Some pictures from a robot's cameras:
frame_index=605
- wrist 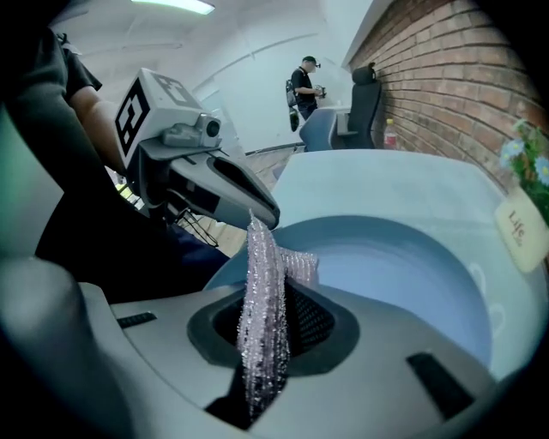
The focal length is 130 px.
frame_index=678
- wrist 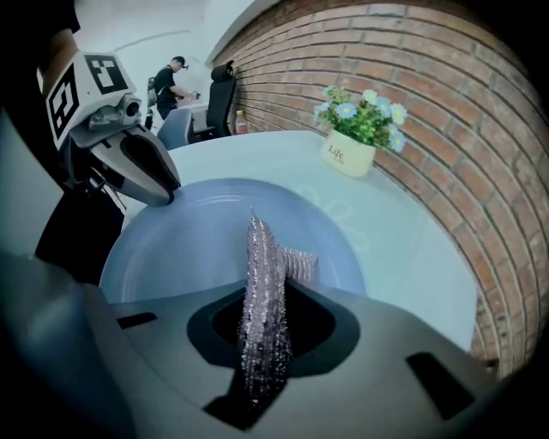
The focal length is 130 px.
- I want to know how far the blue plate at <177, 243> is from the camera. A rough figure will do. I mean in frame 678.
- approximately 12cm
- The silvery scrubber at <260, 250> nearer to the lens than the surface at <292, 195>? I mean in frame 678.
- yes
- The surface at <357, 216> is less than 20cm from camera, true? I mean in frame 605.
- yes
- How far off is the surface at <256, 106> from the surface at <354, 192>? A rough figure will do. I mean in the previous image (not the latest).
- approximately 318cm
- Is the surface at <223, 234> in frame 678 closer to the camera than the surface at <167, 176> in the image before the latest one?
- no
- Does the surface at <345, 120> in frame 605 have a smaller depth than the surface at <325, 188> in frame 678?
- no
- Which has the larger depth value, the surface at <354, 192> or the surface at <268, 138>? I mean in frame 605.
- the surface at <268, 138>
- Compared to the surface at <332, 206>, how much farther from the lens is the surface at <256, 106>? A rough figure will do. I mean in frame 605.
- approximately 211cm
